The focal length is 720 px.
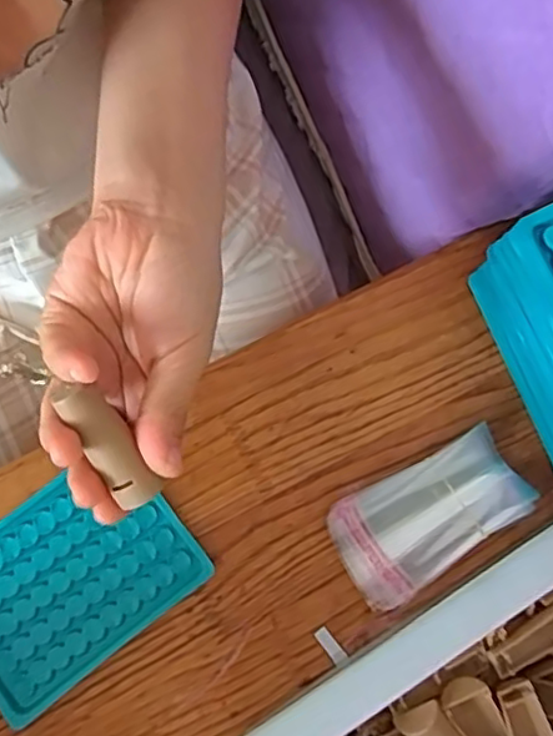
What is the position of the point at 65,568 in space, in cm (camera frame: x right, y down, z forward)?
(-11.6, 10.9, 38.9)

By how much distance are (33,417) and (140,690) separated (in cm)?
17.9

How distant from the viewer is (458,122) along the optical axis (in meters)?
0.402

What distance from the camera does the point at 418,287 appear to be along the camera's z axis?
444 millimetres

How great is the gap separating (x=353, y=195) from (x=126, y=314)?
30.2cm

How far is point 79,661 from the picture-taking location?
15.05 inches

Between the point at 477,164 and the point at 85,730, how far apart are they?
1.221ft

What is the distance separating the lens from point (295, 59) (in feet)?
1.758

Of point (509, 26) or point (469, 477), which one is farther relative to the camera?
point (469, 477)

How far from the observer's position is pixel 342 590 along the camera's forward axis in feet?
1.348

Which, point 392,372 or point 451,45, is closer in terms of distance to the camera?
point 451,45

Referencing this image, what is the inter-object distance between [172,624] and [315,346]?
0.580 feet

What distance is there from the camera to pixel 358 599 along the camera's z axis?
0.411 meters

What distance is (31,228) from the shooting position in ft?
1.340

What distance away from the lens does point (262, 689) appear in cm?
39.8

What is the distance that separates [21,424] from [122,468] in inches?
8.81

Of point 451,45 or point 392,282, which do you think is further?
point 392,282

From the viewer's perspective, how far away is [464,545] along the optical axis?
407 mm

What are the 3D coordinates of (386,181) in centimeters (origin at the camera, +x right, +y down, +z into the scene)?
(7.2, -12.5, 48.6)

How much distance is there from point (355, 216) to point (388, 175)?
0.076 m

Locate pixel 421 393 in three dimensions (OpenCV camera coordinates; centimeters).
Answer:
(8.4, 1.5, 43.6)

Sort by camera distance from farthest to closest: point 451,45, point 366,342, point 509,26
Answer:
point 366,342, point 451,45, point 509,26

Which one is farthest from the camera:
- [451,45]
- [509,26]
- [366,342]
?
[366,342]
